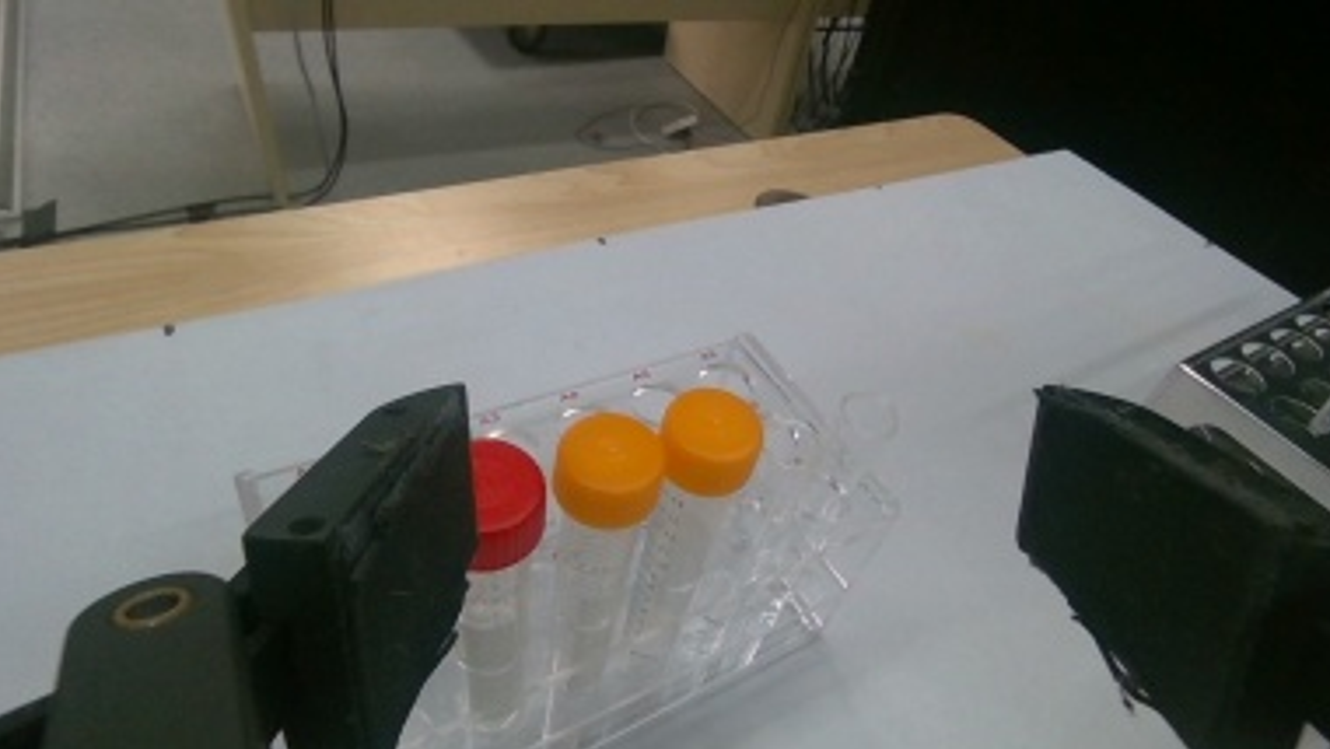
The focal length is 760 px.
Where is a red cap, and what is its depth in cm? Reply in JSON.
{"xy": [509, 488], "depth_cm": 12.6}
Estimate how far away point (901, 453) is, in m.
0.328
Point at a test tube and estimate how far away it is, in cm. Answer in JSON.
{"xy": [712, 425], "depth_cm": 15.2}
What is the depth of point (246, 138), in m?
1.676
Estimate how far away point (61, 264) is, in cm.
35.5
